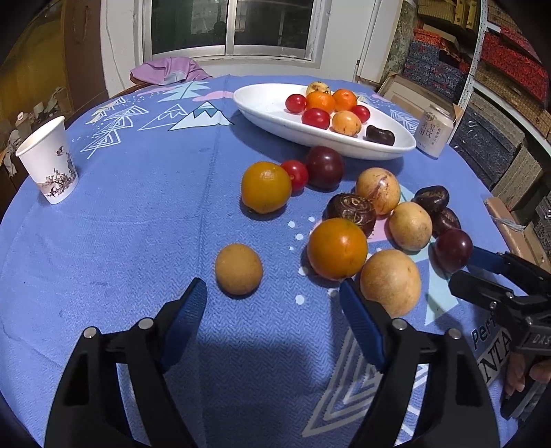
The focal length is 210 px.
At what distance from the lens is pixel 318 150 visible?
0.175m

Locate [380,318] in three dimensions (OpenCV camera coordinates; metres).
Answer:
(0.046, 0.039, 0.075)

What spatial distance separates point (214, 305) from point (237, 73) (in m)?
1.360

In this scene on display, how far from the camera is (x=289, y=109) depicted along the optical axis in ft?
0.884

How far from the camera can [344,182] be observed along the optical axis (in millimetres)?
201

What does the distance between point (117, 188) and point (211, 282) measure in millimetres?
144

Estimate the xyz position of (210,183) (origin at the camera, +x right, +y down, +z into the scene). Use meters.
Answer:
(-0.054, -0.038, 0.179)

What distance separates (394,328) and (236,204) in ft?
0.454

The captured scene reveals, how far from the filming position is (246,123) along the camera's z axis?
262 millimetres

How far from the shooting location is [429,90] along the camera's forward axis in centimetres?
81.7

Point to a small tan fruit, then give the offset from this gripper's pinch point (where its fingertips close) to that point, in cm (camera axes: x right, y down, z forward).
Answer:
(238,268), offset (-1.7, -1.4, -2.3)

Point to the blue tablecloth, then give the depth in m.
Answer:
(137,223), 0.144 m

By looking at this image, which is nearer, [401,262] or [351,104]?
[401,262]

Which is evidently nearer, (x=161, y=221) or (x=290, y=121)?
(x=161, y=221)

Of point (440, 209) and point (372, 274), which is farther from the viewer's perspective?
point (440, 209)

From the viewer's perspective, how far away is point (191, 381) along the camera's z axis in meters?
0.084

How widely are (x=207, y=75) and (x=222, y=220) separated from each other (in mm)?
923

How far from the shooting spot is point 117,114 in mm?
289

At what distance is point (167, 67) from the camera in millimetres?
700
